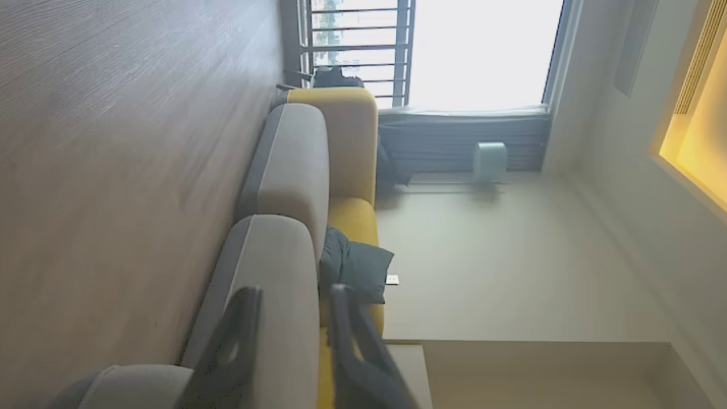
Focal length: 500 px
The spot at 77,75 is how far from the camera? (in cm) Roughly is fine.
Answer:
87 centimeters
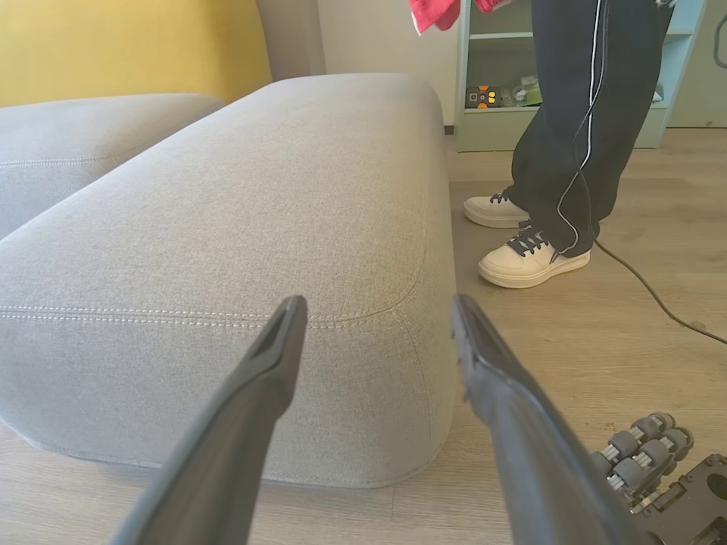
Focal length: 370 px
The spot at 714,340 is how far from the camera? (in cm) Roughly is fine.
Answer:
65 centimeters
